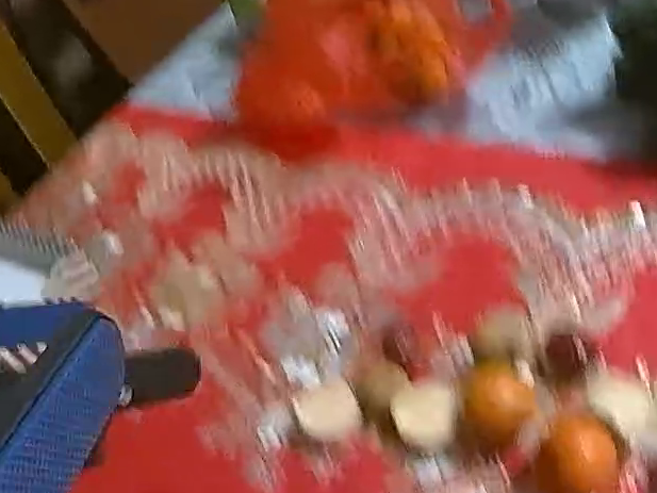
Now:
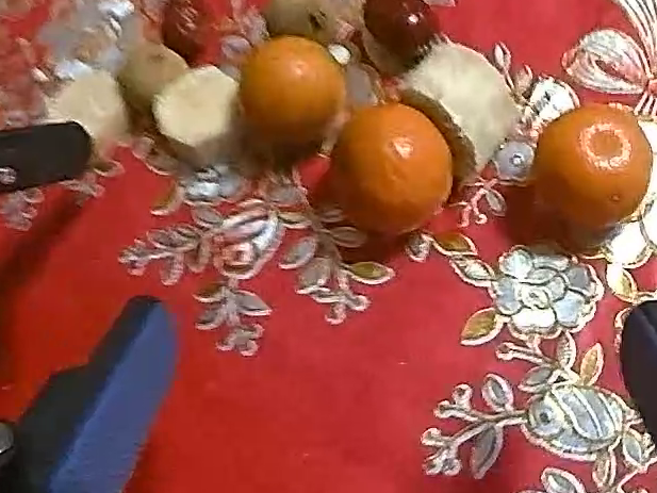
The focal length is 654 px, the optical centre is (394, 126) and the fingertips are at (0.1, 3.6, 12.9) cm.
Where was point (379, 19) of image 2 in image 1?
[558, 351]
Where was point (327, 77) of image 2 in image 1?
[526, 397]
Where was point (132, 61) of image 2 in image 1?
[364, 374]
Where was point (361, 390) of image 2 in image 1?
out of view
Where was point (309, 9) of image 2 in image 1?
[506, 343]
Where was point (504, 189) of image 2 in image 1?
[650, 469]
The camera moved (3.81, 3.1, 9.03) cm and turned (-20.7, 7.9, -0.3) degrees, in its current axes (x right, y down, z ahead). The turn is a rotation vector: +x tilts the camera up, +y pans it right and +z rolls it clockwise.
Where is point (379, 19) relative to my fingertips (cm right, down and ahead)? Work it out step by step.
Match in image 1: (558, 351)
Lens distortion: too large to triangulate
Depth by eye ≈ 21.2 cm
Right of the camera = (x − centre x) × depth ÷ focal length = (379 − 394) × 21.2 ÷ 654 = -0.5 cm
Down from the camera = (y − centre y) × depth ÷ focal length = (19 − 126) × 21.2 ÷ 654 = -3.5 cm
From the fingertips = (right, down, depth) − fingertips = (-0.5, -3.5, 21.2) − (0.1, 3.6, 12.9) = (-0.6, -7.1, 8.3) cm
Would the fingertips close on that exact spot? no
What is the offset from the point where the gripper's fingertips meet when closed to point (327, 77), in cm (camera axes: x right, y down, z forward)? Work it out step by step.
Match in image 1: (526, 397)
Lens distortion: too large to triangulate
Depth by eye ≈ 19.1 cm
Right of the camera = (x − centre x) × depth ÷ focal length = (327 − 394) × 19.1 ÷ 654 = -2.0 cm
Down from the camera = (y − centre y) × depth ÷ focal length = (77 − 126) × 19.1 ÷ 654 = -1.4 cm
From the fingertips = (right, down, depth) − fingertips = (-2.0, -1.4, 19.1) − (0.1, 3.6, 12.9) = (-2.1, -5.0, 6.2) cm
Would the fingertips close on that exact spot? no
